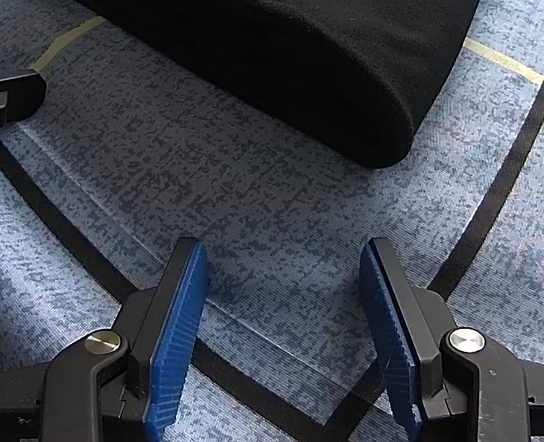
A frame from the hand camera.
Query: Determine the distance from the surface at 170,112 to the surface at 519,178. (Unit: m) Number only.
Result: 0.12
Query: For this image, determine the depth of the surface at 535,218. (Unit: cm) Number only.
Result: 13
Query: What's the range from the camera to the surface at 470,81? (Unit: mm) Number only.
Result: 157
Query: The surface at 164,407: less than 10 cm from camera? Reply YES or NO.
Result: YES.
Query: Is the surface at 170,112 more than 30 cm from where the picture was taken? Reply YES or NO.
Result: NO.
